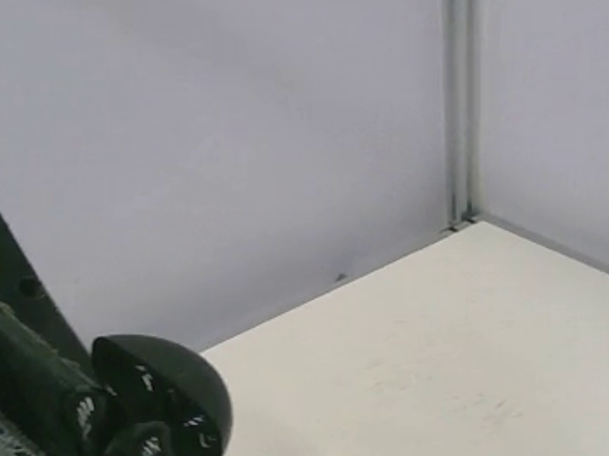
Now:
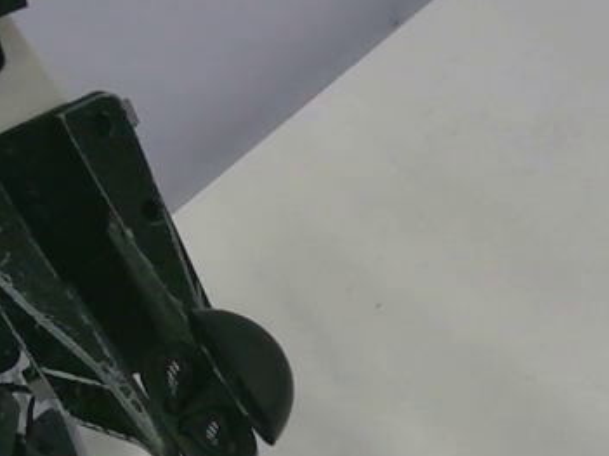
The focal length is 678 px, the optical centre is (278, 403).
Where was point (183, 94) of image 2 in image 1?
[138, 287]
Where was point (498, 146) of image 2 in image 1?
[446, 409]
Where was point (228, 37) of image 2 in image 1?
[194, 248]
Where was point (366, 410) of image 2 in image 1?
out of view
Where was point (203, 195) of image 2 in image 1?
hidden
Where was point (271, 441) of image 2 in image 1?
moved
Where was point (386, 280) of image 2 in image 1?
out of view
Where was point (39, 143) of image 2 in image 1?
moved
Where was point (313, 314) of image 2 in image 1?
out of view
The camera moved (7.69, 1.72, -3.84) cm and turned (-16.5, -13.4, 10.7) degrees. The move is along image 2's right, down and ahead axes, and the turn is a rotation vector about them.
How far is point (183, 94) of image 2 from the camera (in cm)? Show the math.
In image 1: (138, 287)
Lens distortion: small
Without the rotation = (138, 287) rotated by (16.5, 13.4, -10.7) degrees = (254, 92)
Parallax in x = 254 - 183 = 71 px
Pixels from centre = 254 - 278 = -24 px
Depth = (focal length × move right - pixels from centre × move ahead) / parallax = (678 × 7.69 - (-24) × (-3.84)) / 71 = (5213.82 - 92.16) / 71 = 5121.66 / 71 = 72.1 cm
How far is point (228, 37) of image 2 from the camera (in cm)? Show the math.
In image 1: (194, 248)
Lens distortion: small
Without the rotation = (194, 248) rotated by (16.5, 13.4, -10.7) degrees = (303, 30)
Parallax in x = 303 - 228 = 75 px
Pixels from centre = 303 - 278 = 25 px
Depth = (focal length × move right - pixels from centre × move ahead) / parallax = (678 × 7.69 - 25 × (-3.84)) / 75 = (5213.82 - (-96)) / 75 = 5309.82 / 75 = 70.8 cm
